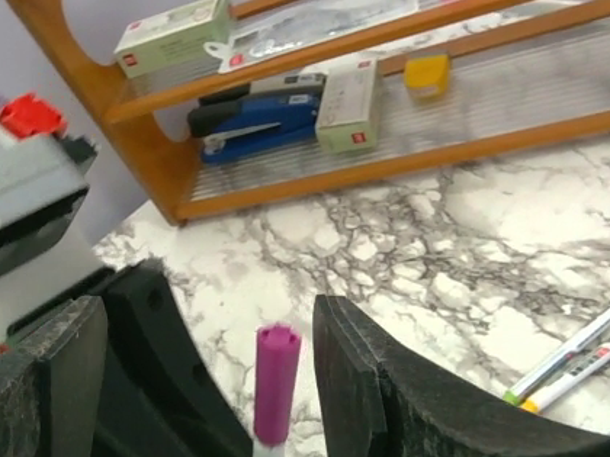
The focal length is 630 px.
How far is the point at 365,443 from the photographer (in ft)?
0.31

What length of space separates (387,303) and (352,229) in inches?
3.74

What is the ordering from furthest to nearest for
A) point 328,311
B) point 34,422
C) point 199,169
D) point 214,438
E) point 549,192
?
point 199,169 → point 549,192 → point 214,438 → point 328,311 → point 34,422

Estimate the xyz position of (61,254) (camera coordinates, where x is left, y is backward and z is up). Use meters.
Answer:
(0.086, -0.216, -0.009)

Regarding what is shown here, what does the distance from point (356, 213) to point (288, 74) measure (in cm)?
24.0

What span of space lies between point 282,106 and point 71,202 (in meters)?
0.50

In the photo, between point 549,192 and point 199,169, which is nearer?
point 549,192

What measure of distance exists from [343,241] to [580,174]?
0.666 ft

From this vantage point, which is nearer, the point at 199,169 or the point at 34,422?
the point at 34,422

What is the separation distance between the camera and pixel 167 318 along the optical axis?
0.734 ft

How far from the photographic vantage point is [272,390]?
0.586 feet

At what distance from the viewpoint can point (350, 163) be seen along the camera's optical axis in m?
0.64

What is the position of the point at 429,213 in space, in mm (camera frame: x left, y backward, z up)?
(-107, -569, 13)

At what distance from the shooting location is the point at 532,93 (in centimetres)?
62.4

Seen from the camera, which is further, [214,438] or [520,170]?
[520,170]

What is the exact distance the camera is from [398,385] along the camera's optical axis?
0.09 metres

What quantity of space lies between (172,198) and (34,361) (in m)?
0.58

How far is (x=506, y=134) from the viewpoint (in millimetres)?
573

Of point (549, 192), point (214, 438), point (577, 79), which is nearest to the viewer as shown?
point (214, 438)

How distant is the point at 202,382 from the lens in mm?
228

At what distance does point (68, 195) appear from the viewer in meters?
0.18

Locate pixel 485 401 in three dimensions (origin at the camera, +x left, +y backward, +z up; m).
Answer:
(-0.024, -0.088, -0.023)

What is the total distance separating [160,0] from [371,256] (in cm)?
39.2
